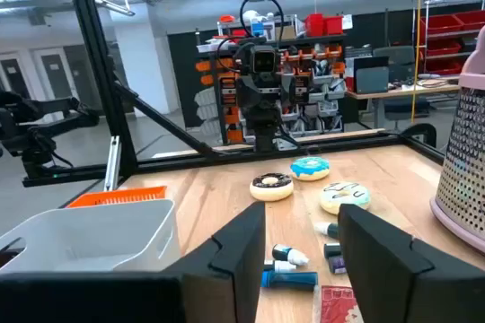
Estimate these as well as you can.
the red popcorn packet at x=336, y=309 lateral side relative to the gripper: right
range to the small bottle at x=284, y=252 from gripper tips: 268 mm
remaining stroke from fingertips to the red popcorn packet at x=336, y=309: 108 mm
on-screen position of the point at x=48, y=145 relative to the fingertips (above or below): above
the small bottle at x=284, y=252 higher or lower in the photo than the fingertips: lower
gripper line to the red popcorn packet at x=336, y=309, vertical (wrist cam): 167 mm down
